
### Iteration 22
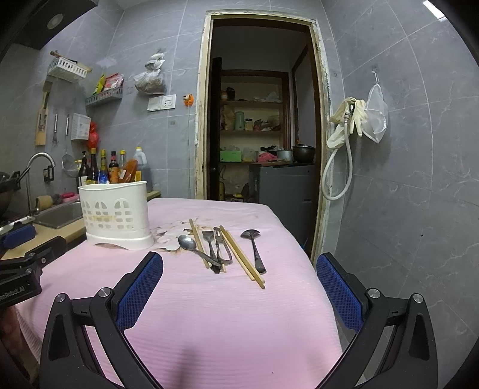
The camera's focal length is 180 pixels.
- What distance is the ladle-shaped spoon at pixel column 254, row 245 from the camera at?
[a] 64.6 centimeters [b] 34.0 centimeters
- [b]

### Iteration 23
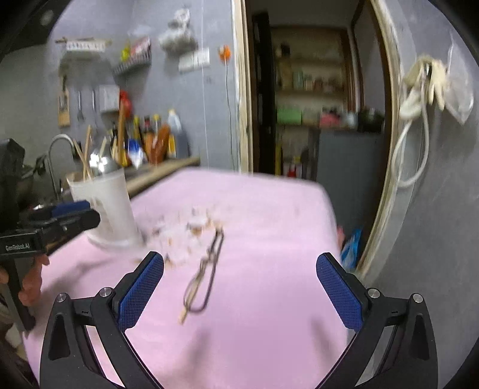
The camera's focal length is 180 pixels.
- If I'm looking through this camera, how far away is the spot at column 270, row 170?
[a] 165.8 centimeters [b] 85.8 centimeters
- [a]

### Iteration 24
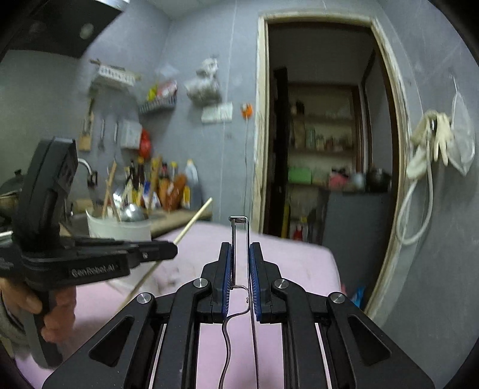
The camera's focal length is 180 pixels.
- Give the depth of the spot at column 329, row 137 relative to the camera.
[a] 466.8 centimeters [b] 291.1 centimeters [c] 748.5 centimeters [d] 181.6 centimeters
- [d]
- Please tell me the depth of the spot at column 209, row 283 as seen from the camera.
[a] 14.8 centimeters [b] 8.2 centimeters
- [b]
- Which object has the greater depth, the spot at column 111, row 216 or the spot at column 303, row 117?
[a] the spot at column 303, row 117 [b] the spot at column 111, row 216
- [a]
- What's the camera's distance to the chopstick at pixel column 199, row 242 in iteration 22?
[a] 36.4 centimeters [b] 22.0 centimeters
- [a]
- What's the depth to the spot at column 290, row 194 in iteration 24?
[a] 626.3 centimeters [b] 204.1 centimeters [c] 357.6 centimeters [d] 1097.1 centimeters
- [b]
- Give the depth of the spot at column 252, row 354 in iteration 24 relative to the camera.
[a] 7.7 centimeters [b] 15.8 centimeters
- [b]
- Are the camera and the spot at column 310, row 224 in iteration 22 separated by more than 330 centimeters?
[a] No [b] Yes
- [a]
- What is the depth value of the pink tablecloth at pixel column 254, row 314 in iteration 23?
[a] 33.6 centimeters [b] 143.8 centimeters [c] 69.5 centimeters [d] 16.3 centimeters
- [d]
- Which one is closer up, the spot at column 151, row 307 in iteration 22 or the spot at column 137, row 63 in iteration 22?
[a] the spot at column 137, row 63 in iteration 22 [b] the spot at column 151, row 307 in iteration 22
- [b]
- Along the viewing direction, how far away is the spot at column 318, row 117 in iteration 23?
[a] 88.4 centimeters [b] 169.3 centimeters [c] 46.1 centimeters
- [b]
